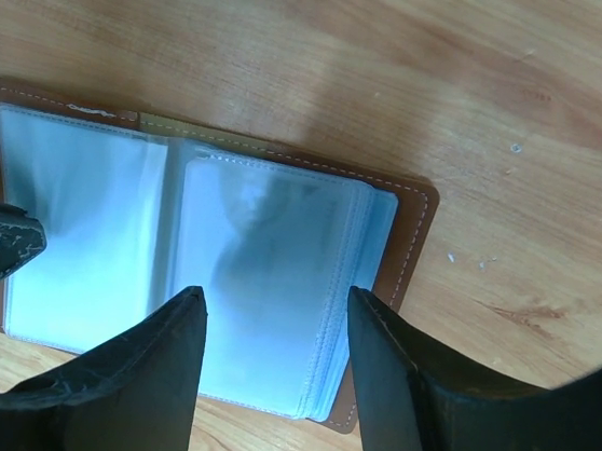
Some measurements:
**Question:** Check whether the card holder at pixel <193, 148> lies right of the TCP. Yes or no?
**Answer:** No.

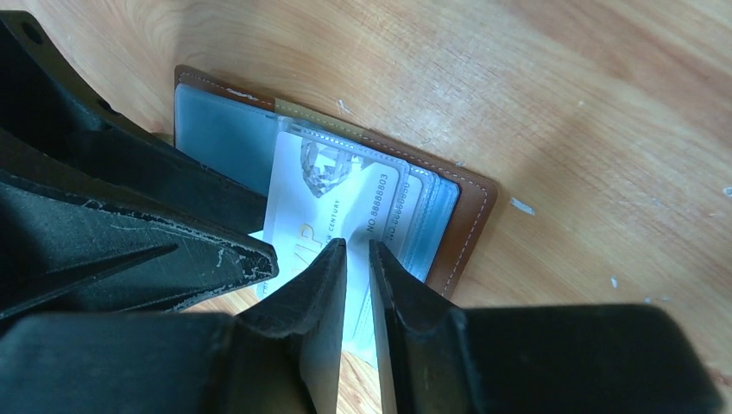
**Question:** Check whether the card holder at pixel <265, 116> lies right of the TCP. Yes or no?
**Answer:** No.

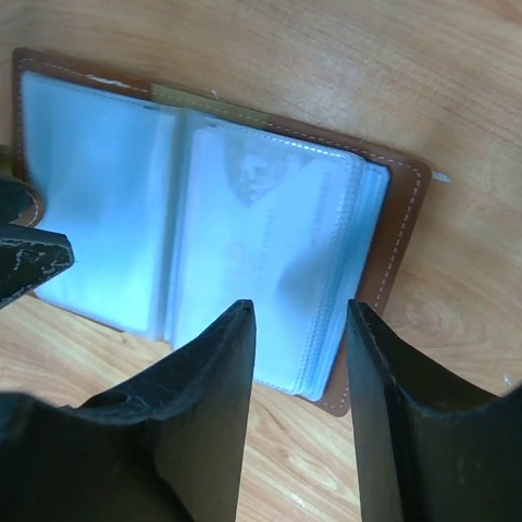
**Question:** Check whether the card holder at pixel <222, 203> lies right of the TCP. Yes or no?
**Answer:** No.

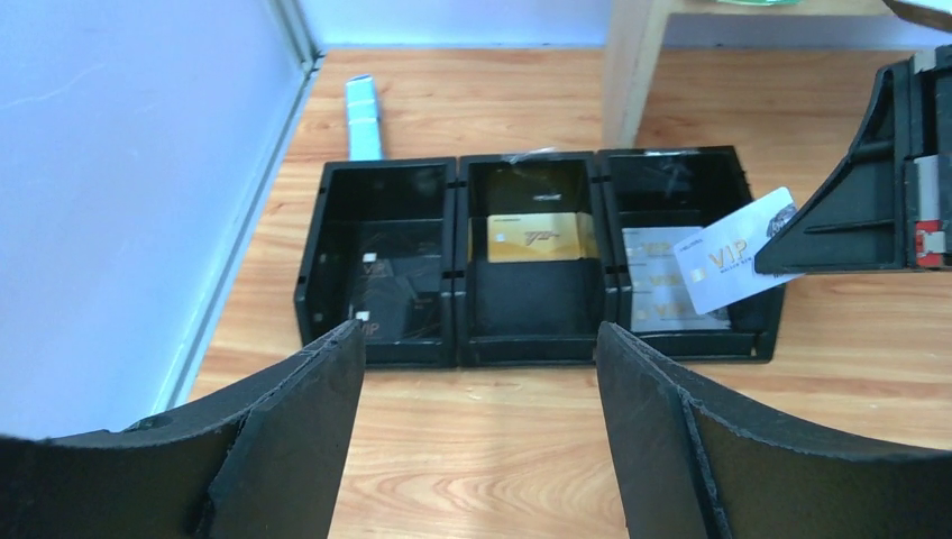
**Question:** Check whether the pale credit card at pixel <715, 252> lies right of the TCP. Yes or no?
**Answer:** Yes.

